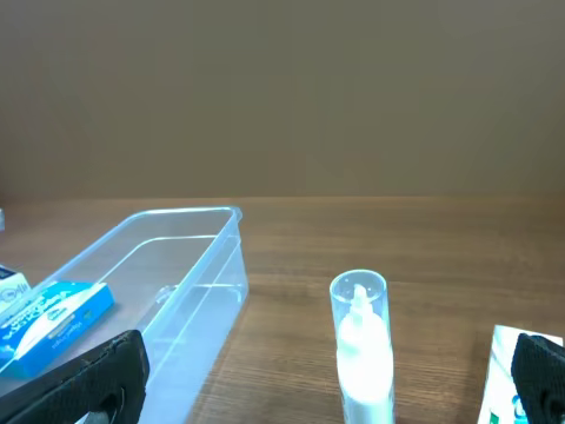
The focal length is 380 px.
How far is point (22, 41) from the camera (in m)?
0.634
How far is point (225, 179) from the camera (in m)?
0.679
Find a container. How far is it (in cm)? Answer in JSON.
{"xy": [167, 260], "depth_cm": 42.8}
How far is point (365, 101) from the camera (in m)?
0.556
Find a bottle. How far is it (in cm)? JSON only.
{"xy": [358, 286], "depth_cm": 18.2}
